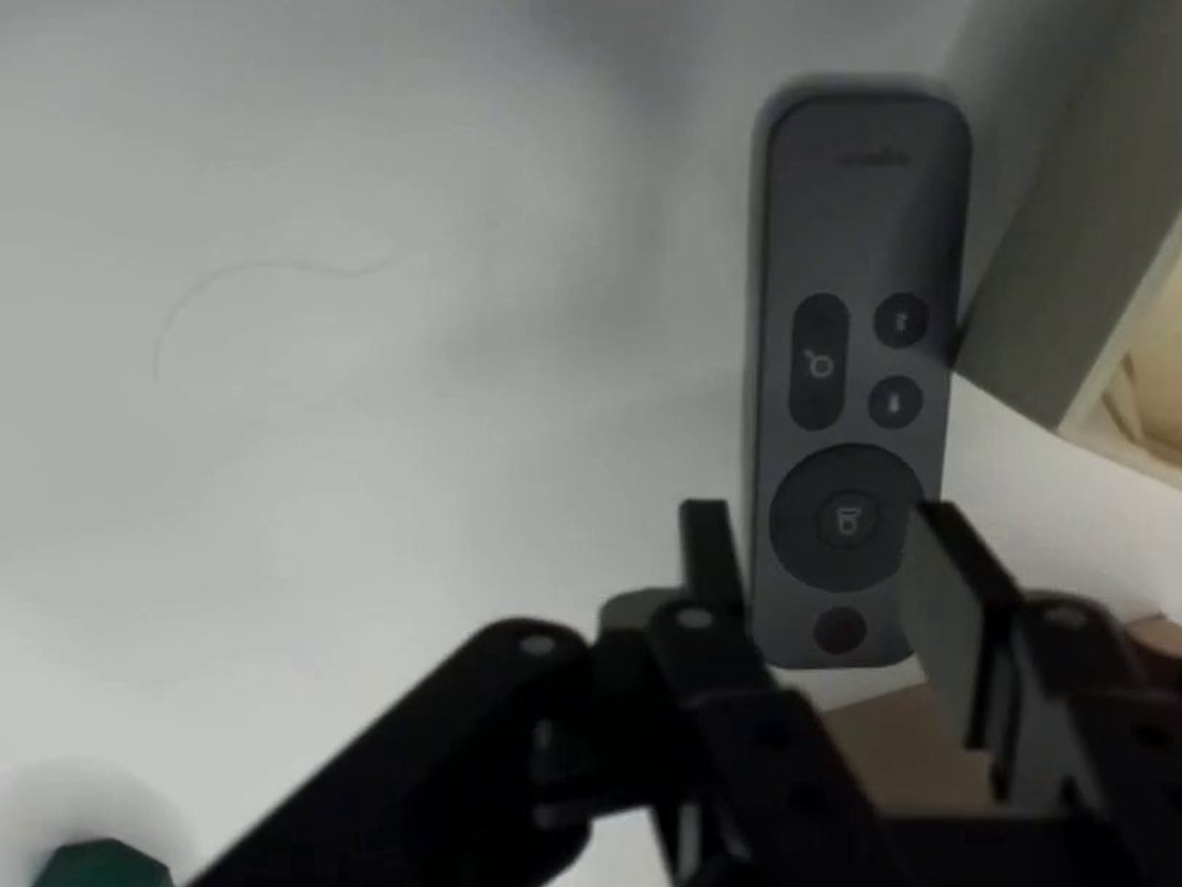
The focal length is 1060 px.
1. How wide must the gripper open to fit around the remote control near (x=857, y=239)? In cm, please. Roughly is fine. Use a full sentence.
A grasp on the remote control near (x=857, y=239) requires a jaw opening of about 5 centimetres.
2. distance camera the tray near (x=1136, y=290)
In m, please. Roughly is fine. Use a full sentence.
The distance from the camera to the tray near (x=1136, y=290) is 0.19 metres.
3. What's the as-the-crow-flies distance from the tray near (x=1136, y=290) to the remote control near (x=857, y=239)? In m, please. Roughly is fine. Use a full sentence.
A straight line from the tray near (x=1136, y=290) to the remote control near (x=857, y=239) would be 0.07 metres long.
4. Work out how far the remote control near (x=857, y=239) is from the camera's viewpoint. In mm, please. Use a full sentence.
Relative to the camera, the remote control near (x=857, y=239) sits at a depth of 240 millimetres.
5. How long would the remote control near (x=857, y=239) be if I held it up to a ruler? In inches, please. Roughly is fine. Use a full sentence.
From one end to the other, the remote control near (x=857, y=239) is roughly 6 inches.
